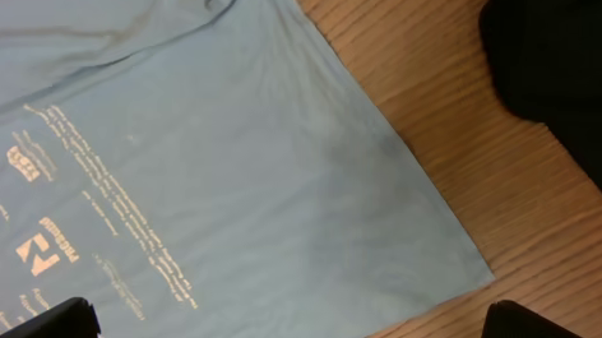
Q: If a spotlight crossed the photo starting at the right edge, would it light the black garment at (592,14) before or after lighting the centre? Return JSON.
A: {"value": "before"}
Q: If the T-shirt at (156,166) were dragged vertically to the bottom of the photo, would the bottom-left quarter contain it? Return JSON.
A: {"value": "yes"}
